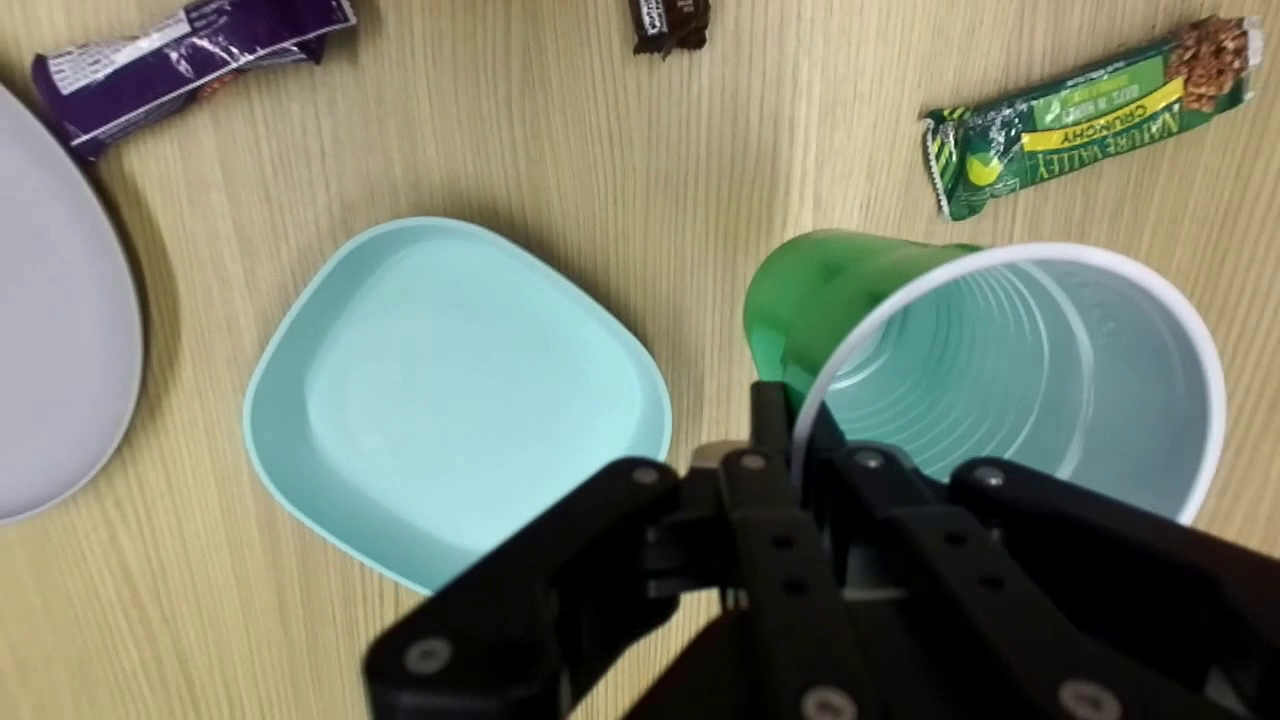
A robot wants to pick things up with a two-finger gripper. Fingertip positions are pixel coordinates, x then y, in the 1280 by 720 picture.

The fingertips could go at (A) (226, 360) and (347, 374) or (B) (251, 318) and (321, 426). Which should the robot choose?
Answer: A

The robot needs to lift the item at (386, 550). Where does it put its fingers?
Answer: [[228, 383], [347, 363]]

